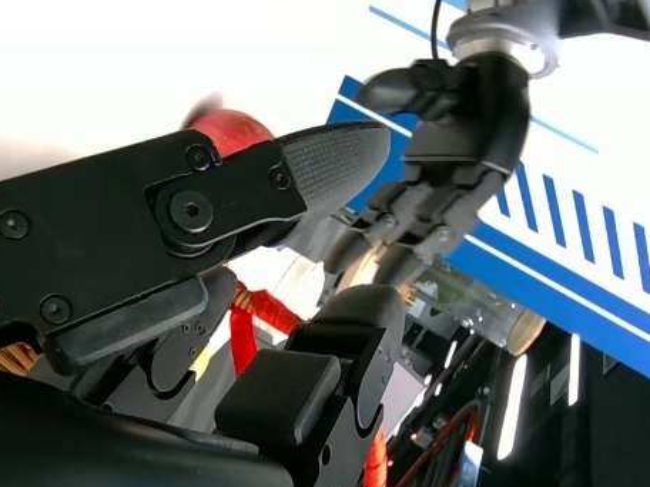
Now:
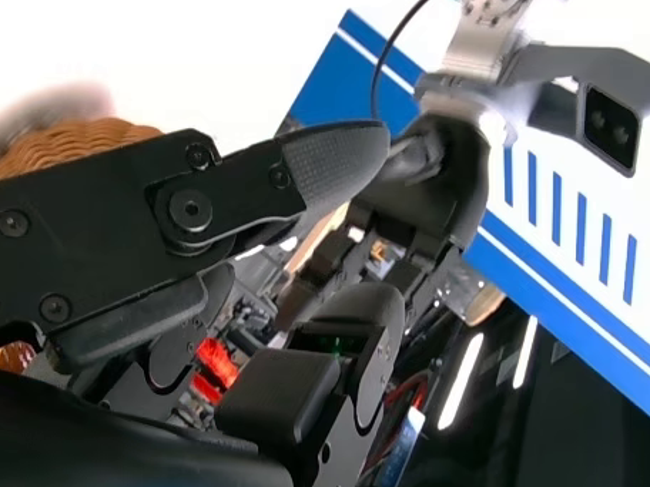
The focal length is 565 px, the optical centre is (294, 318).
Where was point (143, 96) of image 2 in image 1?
hidden
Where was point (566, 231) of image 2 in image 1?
[598, 247]
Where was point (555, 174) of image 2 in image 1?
[575, 192]
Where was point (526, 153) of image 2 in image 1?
[541, 174]
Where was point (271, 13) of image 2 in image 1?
[269, 100]
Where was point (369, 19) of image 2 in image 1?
[360, 76]
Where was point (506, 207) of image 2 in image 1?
[531, 233]
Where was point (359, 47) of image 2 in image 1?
[355, 105]
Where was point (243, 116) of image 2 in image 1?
hidden
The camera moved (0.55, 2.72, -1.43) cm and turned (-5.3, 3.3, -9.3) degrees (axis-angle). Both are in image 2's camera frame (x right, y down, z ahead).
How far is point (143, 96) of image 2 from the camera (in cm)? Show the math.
Same point in image 1: hidden, so can't triangulate
Depth by eye ≈ 41.3 cm
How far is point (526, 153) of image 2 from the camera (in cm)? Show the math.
Same point in image 1: (541, 174)
Lens distortion: small
Without the rotation = (541, 174) rotated by (5.3, -3.3, 9.3) degrees = (533, 161)
Shift in y = 161 - 153 = 8 px, too small to triangulate
Depth by eye ≈ 111.3 cm
